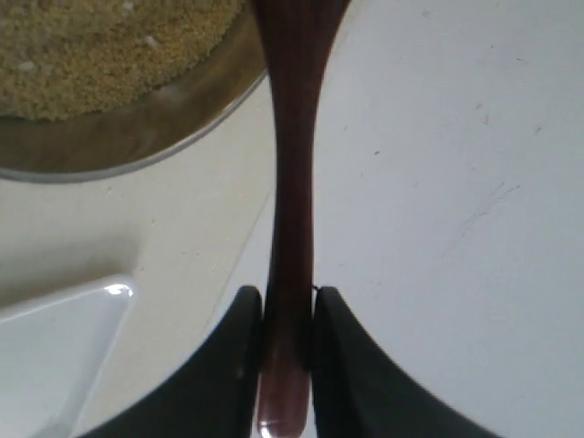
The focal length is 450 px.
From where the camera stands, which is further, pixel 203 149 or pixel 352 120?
pixel 352 120

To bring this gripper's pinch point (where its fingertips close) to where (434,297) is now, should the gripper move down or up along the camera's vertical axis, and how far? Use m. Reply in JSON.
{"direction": "down", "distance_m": 0.040}

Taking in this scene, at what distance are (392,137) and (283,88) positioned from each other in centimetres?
24.4

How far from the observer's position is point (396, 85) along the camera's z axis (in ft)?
1.049

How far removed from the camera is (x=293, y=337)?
10.3 cm

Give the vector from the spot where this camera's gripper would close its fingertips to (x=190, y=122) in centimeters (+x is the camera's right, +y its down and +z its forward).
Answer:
(-3.5, -5.9, 3.8)

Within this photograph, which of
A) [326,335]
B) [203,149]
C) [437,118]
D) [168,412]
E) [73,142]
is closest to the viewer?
[168,412]

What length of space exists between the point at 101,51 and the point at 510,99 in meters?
0.242

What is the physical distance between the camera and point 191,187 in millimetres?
299

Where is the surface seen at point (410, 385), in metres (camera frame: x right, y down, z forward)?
(0.020, 0.031, 0.075)

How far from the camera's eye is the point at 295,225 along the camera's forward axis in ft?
0.332

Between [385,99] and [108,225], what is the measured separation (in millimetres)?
205

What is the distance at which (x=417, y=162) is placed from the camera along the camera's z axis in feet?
1.056

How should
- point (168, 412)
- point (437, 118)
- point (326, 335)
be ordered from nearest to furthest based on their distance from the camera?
point (168, 412) < point (326, 335) < point (437, 118)

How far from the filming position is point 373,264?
0.357 m

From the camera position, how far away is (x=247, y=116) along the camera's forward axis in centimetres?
29.9

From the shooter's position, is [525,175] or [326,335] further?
[525,175]

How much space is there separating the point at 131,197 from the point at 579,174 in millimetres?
263

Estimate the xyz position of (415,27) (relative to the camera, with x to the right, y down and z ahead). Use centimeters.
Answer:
(8.4, -11.6, 30.5)

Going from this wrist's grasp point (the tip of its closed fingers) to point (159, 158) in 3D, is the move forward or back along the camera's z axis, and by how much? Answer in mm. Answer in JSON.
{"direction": "forward", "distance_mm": 28}

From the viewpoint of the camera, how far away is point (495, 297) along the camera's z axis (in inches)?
12.13

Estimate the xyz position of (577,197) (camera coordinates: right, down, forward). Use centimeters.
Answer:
(17.1, -0.2, 27.1)

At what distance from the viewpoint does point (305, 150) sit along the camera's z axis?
100mm

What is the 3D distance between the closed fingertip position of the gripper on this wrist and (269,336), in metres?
0.017

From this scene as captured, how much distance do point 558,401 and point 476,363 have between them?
0.174ft

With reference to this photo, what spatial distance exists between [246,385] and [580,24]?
0.280 metres

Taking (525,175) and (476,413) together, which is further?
(476,413)
